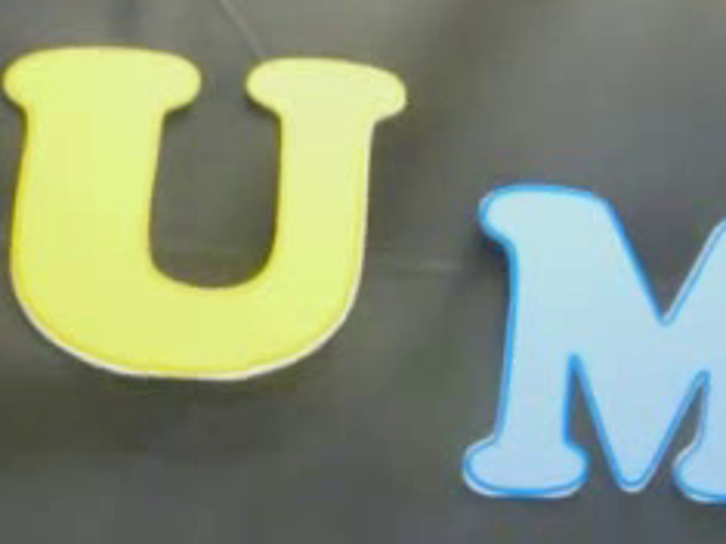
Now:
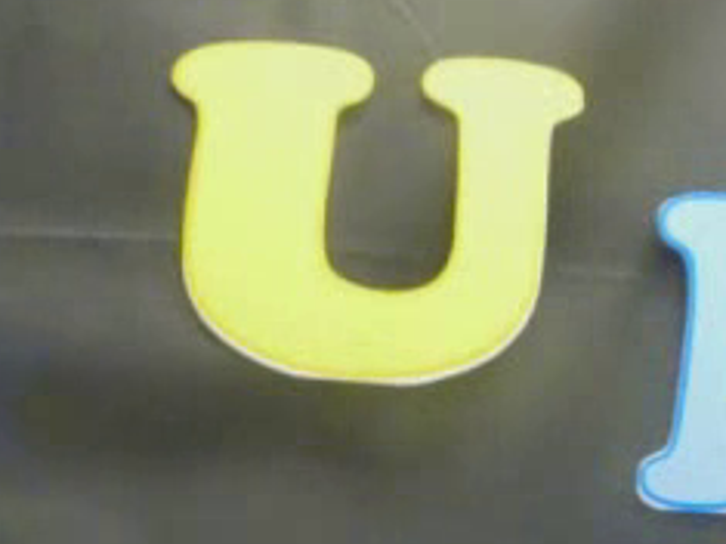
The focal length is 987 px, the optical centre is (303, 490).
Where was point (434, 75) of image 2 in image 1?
[259, 77]
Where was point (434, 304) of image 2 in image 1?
[256, 299]
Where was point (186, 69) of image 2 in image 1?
[18, 75]
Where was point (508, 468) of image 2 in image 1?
[332, 458]
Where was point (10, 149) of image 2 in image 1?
out of view
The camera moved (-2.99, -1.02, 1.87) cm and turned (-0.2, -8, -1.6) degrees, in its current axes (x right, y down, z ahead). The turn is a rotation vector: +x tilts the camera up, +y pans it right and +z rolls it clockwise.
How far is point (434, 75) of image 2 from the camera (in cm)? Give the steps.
Match in image 1: (259, 77)
Lens distortion: too large to triangulate
Depth ≈ 78.4 cm
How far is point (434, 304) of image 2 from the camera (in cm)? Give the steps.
Match in image 1: (256, 299)
Lens distortion: too large to triangulate
Depth ≈ 79.5 cm
